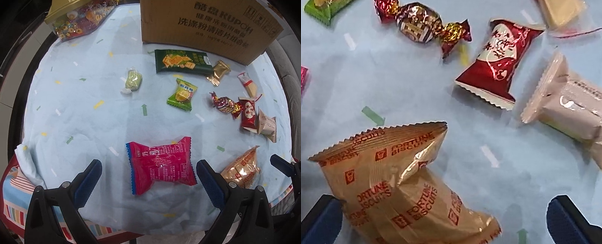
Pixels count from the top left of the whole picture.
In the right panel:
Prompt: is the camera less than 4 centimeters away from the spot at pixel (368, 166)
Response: No.

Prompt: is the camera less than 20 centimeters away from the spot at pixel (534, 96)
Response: Yes.

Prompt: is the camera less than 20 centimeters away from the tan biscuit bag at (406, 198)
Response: Yes.

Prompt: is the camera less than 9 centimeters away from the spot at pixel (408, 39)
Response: No.

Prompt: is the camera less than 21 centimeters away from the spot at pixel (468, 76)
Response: Yes.

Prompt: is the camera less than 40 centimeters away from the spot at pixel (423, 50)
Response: Yes.

